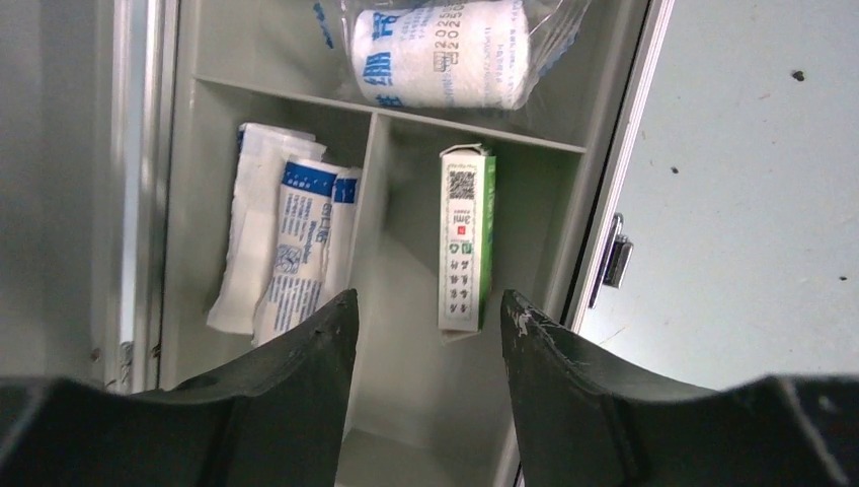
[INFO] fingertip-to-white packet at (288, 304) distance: 6.0 cm
